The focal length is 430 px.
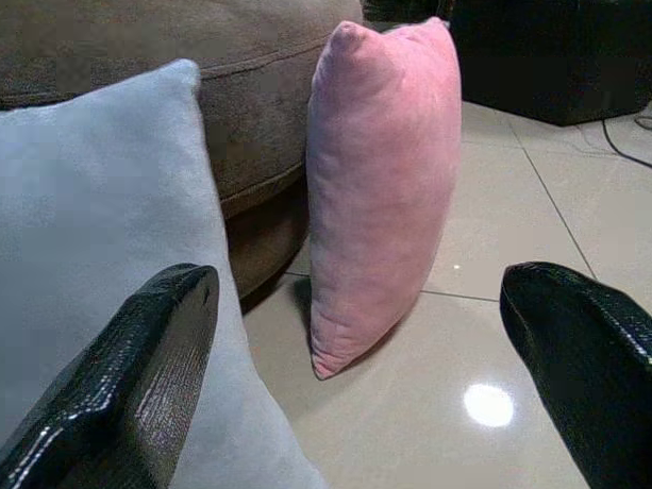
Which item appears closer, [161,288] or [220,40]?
[161,288]

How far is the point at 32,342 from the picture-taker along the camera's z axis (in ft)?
0.67

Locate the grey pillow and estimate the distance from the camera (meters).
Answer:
[84, 233], 0.214 meters

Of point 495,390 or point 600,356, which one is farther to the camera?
point 495,390

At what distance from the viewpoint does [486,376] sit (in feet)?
1.84

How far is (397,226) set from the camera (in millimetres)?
440

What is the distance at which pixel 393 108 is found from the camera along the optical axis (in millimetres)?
375

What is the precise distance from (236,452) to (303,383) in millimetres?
259

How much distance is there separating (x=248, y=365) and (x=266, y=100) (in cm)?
23.9

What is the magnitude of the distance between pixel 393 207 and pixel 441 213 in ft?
0.33

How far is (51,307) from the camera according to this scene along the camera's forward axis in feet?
0.68

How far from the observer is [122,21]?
0.30 metres

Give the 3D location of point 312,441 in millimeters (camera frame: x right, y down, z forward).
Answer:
(-15, 219, 484)

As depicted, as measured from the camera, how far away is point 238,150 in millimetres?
402

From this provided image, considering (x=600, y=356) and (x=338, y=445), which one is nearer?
(x=600, y=356)

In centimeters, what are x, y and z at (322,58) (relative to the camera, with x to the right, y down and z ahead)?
(-0.3, -15.4, 35.9)

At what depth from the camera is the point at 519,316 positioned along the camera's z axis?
0.10 metres

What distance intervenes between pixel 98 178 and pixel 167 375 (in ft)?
0.60
